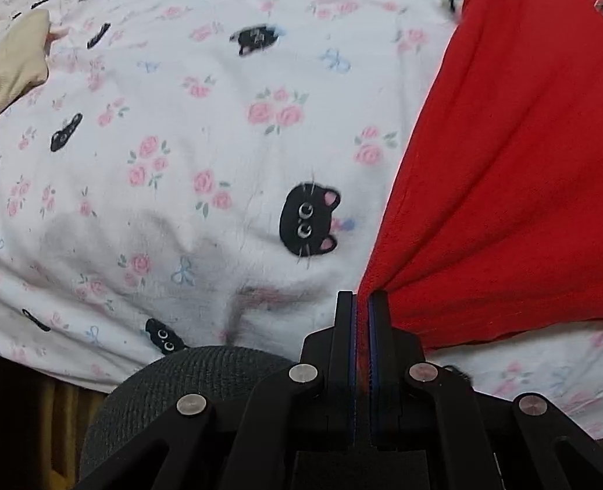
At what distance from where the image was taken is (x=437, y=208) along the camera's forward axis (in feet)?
0.38

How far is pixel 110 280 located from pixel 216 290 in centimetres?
6.6

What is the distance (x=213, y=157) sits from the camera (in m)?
0.16

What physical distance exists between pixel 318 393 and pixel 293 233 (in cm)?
8.7

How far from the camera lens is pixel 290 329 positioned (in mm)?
169

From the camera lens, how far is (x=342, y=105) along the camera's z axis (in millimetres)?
156

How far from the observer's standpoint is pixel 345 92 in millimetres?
157

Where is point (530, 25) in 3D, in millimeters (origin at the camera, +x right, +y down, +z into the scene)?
(126, -123, 142)

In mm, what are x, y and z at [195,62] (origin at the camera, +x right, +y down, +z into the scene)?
(-64, -102, 179)

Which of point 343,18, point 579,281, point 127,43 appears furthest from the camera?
point 127,43

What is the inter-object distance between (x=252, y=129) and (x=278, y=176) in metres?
0.03

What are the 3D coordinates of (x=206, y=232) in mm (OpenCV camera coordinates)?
(-43, -5, 157)

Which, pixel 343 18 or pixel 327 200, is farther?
pixel 343 18

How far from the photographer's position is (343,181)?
14.9 centimetres

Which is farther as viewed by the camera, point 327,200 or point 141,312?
point 141,312

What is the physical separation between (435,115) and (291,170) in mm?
65

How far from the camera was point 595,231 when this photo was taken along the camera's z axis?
107mm

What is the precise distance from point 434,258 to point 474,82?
0.08 metres

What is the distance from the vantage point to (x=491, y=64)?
13.1 centimetres

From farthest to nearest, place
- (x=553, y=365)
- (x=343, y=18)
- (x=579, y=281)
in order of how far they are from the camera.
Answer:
(x=343, y=18)
(x=553, y=365)
(x=579, y=281)

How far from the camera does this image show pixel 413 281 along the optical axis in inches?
4.89

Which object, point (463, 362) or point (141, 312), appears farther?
point (141, 312)

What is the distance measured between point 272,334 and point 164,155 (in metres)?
0.10
